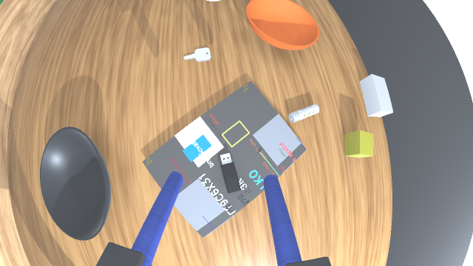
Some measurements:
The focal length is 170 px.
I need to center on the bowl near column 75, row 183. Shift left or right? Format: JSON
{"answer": "left"}
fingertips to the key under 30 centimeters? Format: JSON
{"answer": true}
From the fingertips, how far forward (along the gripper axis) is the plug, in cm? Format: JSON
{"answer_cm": 6.2}
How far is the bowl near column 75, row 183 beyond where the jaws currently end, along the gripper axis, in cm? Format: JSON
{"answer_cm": 2.7}
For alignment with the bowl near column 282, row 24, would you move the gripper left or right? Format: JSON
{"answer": "right"}
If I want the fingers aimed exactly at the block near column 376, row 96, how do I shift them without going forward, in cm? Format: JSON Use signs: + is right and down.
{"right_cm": 27.0, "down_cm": -5.6}
